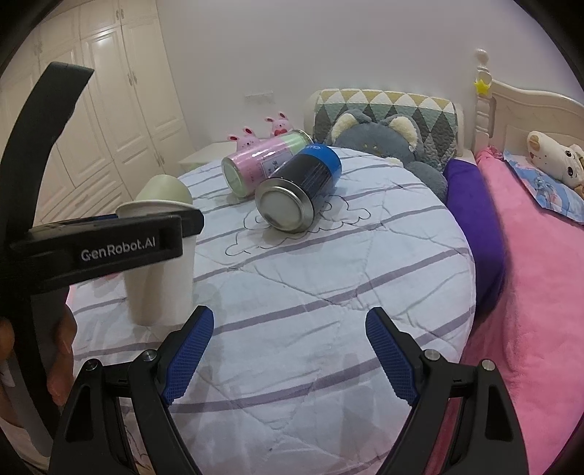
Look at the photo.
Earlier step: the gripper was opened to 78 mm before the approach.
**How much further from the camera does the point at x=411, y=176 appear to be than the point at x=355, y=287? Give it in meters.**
The distance from the camera to the point at x=411, y=176 minus the distance to the point at x=355, y=287 comes out to 0.122 metres.

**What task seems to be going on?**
A gripper seems to be handling or moving items on a covered surface.

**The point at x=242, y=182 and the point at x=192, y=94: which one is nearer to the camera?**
Between the point at x=242, y=182 and the point at x=192, y=94, the one that comes first in depth is the point at x=242, y=182.

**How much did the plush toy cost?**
Can't tell from the photo

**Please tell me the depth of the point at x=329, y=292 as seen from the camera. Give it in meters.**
The point at x=329, y=292 is at a depth of 0.168 metres.

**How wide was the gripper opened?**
It was opened to 78 mm.

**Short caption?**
Gripper over a striped surface in a bedroom

